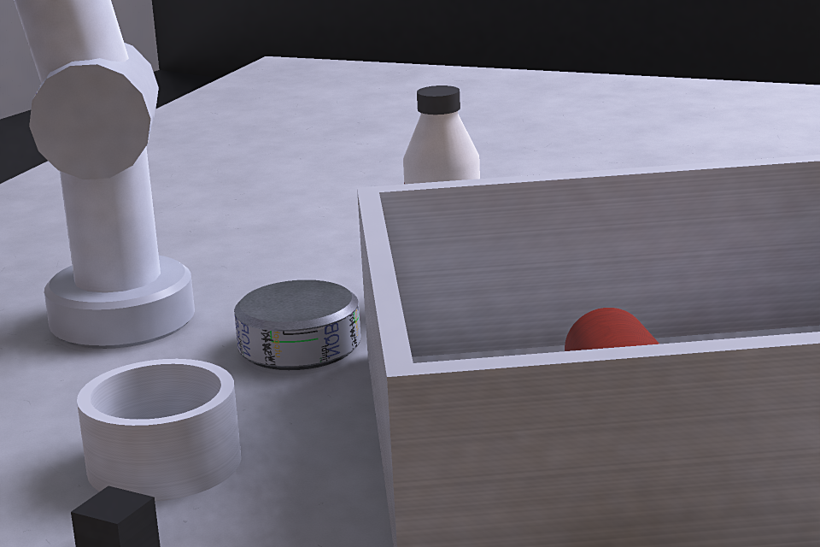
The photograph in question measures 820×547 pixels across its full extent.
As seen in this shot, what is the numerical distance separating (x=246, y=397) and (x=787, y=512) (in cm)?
37.4

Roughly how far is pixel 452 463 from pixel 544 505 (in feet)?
0.172

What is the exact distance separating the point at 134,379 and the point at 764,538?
38.7 cm

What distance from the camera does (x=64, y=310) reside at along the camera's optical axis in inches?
43.71

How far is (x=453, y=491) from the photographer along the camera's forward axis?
2.562 feet

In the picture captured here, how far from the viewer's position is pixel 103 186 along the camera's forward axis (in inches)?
42.97

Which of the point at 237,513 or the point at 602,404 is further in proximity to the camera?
the point at 237,513

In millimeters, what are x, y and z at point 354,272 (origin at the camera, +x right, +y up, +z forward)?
(-43, 1, 1231)

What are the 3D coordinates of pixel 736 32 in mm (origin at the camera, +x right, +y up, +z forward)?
(793, 584, 3861)

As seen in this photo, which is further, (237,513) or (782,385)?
(237,513)

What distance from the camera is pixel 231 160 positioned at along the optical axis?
1.534 meters

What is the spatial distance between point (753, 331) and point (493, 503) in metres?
0.359

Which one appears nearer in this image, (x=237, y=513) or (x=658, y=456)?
(x=658, y=456)

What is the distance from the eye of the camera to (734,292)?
106.9 cm

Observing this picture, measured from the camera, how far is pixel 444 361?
2.524 feet

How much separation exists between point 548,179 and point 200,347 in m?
0.272

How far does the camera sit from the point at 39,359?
1.102m

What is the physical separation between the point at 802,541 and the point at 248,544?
289 mm

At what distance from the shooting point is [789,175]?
104.2cm

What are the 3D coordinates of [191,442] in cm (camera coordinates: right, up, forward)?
(-12.3, -9.5, 89.7)

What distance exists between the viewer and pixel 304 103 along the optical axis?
5.648 feet
